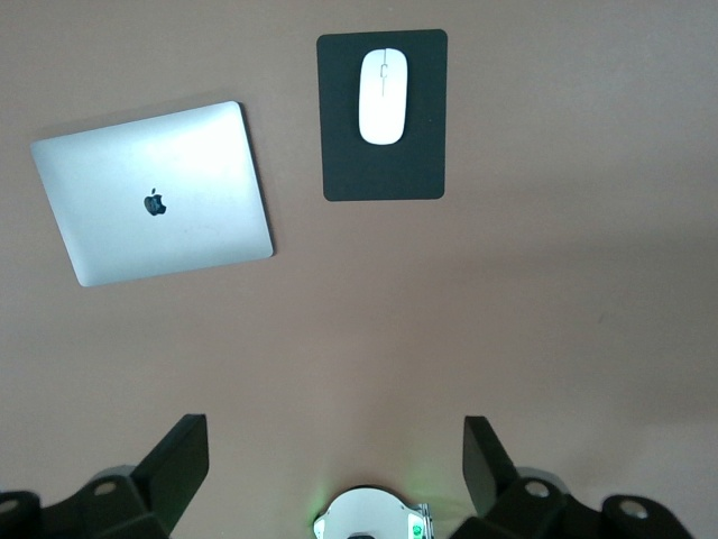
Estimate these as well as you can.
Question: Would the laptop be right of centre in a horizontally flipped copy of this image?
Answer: yes

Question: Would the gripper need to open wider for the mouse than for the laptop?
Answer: no

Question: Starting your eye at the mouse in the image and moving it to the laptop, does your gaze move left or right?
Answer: left

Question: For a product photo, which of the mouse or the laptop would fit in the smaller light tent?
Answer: the mouse

